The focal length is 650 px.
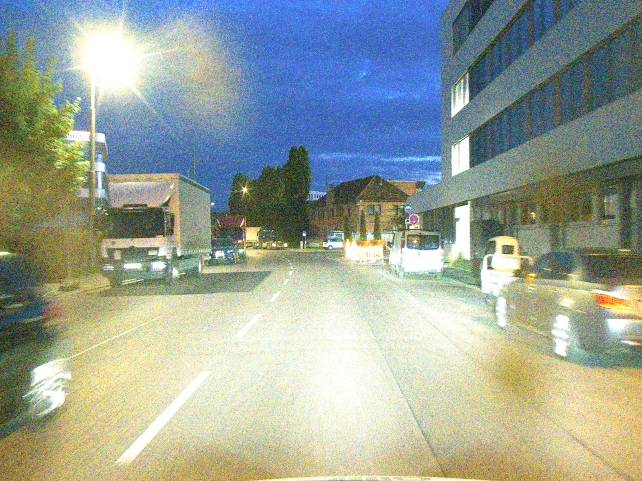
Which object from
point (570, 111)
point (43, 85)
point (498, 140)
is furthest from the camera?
point (498, 140)

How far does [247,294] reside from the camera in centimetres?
1947

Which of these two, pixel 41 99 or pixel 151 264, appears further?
pixel 41 99

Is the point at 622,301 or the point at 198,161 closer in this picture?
the point at 622,301

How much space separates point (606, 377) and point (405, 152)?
31.9m

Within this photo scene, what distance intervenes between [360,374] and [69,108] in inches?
954

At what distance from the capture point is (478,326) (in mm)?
12039

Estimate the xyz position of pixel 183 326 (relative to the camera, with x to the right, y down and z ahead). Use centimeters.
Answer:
(-259, 153, 1228)

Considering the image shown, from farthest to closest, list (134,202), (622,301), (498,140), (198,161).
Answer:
(198,161), (498,140), (134,202), (622,301)

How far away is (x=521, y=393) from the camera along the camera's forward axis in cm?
655

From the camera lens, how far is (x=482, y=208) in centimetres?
3484

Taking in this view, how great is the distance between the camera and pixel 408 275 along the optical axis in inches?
1073

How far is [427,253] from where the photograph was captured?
26.7 meters

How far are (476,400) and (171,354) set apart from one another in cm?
452

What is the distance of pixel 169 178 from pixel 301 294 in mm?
7830

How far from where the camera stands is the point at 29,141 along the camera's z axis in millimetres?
24701

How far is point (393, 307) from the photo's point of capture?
51.0 feet

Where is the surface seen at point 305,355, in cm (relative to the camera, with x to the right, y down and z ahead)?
(-21, 150, 886)

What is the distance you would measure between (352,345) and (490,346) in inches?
81.3

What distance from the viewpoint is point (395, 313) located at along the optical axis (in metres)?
14.1

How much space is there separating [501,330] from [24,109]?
20.3 metres

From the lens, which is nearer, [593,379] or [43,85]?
[593,379]

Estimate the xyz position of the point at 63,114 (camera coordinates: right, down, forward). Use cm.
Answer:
(-1029, -485, 2637)
